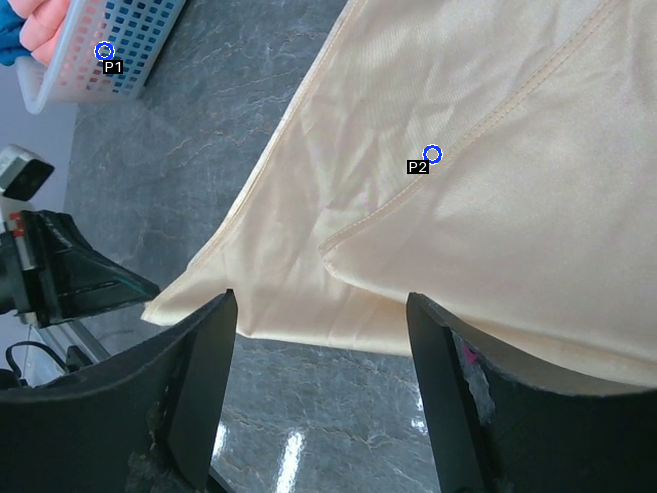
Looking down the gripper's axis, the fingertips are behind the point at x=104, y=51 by 0.33m.
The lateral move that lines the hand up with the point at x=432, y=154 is 0.07m to the right.
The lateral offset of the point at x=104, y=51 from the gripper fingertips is 0.22m to the left.
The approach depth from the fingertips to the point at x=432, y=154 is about 0.12m.
